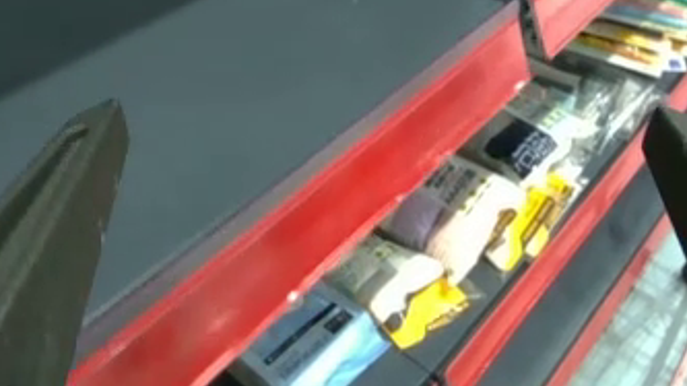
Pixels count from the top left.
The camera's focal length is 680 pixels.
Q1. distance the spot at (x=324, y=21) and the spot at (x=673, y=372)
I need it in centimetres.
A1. The distance is about 118.3 centimetres.

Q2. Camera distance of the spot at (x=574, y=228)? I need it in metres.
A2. It's about 0.837 metres away.

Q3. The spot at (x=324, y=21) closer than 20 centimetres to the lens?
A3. No

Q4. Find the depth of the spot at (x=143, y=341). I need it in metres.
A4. 0.244 metres or so.

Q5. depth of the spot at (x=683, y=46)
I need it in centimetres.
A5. 105.8 centimetres, roughly.

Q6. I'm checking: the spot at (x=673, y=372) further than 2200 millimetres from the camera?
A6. No

